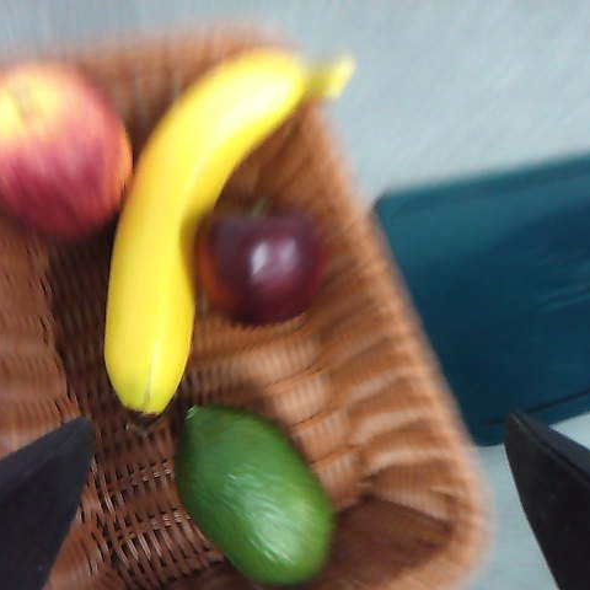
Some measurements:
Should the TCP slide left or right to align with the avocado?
Measured against the claw, the avocado lies left.
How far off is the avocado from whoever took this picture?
The distance between the lens and the avocado is 23.3 centimeters.
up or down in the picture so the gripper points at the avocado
In the camera picture, the jaws need to travel toward the avocado by going down.
